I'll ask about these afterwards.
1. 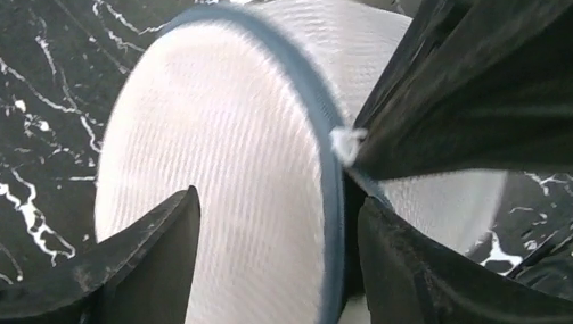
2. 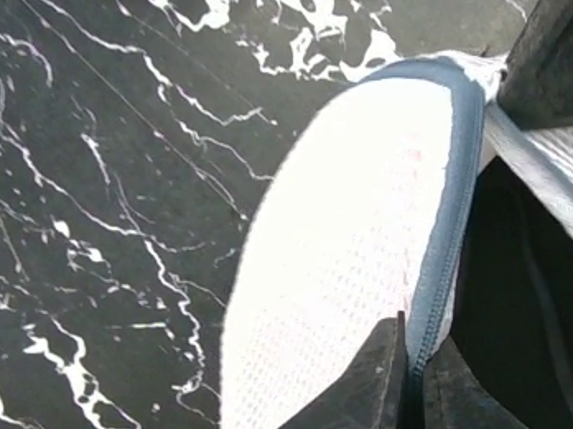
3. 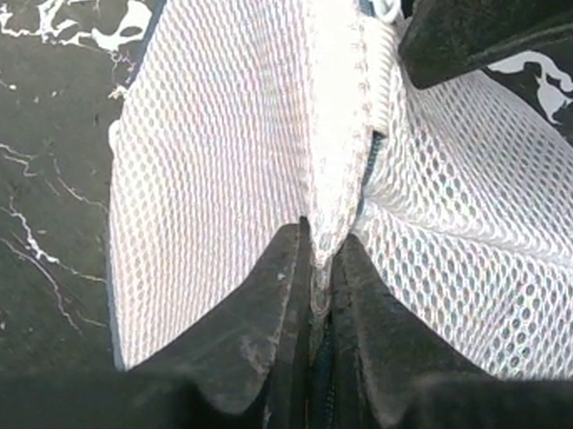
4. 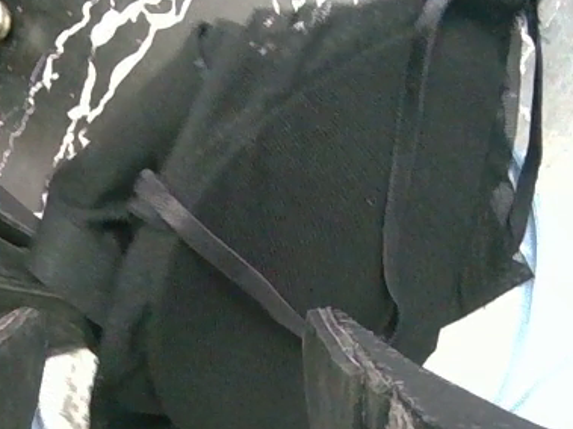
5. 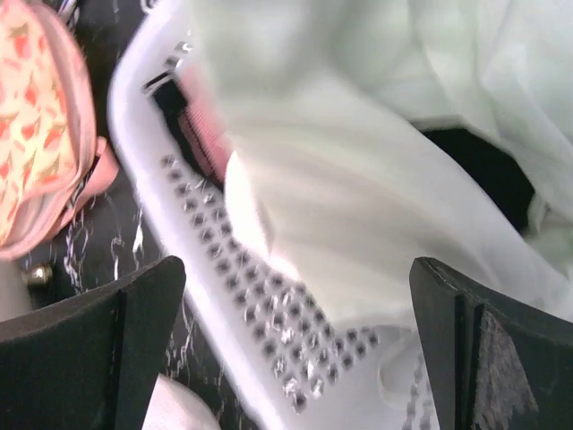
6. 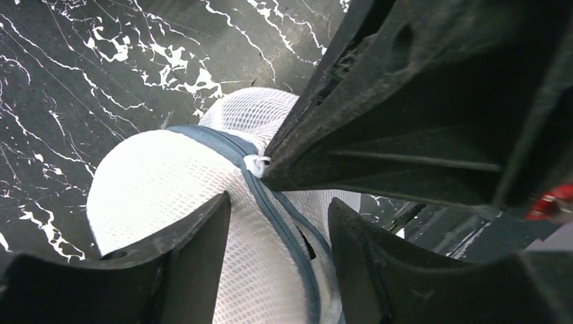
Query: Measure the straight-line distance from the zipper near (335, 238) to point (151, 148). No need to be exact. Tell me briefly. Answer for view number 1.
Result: I get 95 mm.
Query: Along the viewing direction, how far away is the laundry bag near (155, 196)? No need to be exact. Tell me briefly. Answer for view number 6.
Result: It's roughly 155 mm from the lens.
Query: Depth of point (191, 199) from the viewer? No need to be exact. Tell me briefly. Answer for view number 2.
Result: It's roughly 362 mm from the lens.
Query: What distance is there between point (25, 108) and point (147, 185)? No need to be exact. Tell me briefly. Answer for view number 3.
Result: 109 mm or so.
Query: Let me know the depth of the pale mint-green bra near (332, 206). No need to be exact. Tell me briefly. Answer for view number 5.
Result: I'd say 165 mm.
